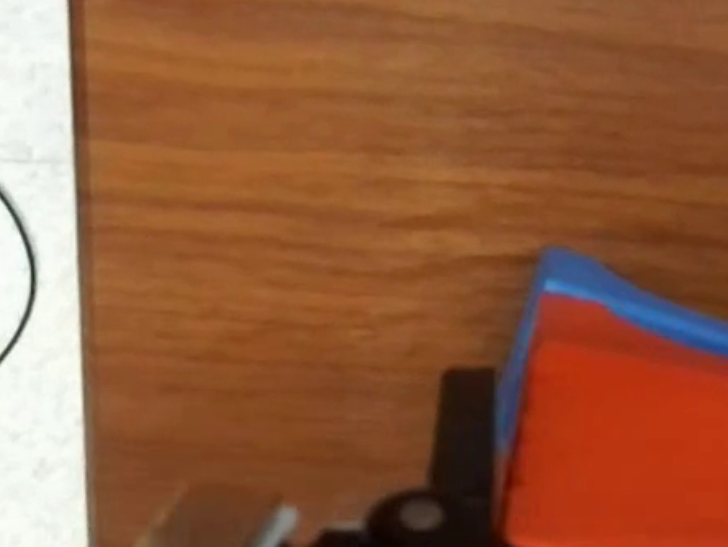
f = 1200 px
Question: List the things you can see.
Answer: Wood-grain surface, red-and-blue object, dark gripper parts, pale floor, thin black curved line

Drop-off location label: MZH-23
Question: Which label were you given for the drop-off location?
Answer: MZH-23

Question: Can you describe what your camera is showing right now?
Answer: I see a brown wood-grain surface with a red object edged in blue at the lower right, part of a dark gripper at the bottom, and a pale floor with a thin black curve on the left.

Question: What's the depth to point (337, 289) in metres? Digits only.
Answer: 0.217

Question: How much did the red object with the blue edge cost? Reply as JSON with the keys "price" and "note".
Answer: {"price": null, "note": "The price can't be told from the photo."}

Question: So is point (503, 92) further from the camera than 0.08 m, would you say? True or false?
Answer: True

